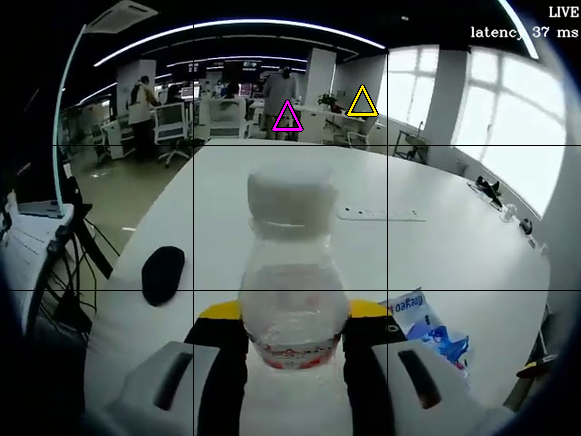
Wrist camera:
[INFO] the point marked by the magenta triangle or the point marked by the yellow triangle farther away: the point marked by the yellow triangle
